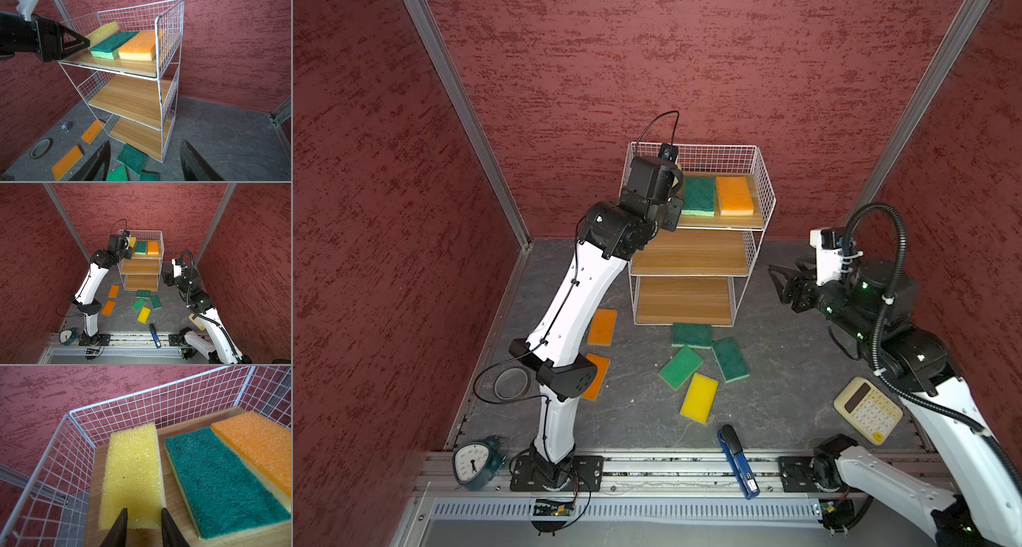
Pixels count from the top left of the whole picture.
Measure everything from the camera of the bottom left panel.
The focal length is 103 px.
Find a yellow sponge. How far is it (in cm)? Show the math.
Location: (132, 472)
Edges: (131, 428), (132, 529)
Apparent size = sqrt((132 - 131)^2 + (529 - 428)^2) = 101 px
Actual size ≈ 11.2 cm
Distance from the camera = focal length * actual size / apparent size = 103 * 11.2 / 101 = 11.4 cm
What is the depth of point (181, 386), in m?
0.344
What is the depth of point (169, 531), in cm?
6.7
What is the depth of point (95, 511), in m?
0.127
